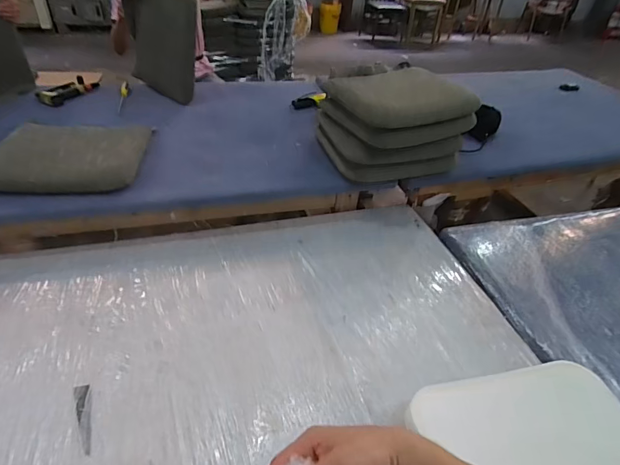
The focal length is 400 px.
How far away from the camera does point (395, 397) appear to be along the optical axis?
36.03 inches

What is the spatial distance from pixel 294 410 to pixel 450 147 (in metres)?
1.00

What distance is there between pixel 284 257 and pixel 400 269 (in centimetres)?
37.0

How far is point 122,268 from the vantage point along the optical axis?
1.14 m

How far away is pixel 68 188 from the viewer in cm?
120.5

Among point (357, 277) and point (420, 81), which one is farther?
point (420, 81)

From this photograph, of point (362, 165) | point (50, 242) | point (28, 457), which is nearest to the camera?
point (28, 457)

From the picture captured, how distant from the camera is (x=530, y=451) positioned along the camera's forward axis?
0.91 meters

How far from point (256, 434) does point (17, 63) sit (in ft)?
5.78

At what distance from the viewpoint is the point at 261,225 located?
137.6 cm

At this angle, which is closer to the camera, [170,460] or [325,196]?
[170,460]

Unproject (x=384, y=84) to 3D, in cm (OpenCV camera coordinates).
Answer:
(25.6, -51.1, 140.0)

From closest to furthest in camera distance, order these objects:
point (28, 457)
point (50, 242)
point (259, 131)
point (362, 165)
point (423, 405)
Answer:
1. point (28, 457)
2. point (423, 405)
3. point (362, 165)
4. point (259, 131)
5. point (50, 242)

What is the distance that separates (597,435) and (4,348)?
53.41 inches

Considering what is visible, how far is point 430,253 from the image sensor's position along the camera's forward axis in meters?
1.31

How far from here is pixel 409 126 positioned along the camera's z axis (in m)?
1.24

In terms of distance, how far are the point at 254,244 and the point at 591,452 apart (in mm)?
990

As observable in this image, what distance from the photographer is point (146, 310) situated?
103.7 cm

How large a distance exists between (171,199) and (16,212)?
45.2 cm

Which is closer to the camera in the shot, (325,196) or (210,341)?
(210,341)

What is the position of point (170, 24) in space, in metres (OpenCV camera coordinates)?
(-0.559, -0.832, 1.609)

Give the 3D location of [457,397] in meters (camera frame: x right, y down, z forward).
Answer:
(0.349, 0.392, 0.949)

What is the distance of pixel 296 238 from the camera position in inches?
51.77
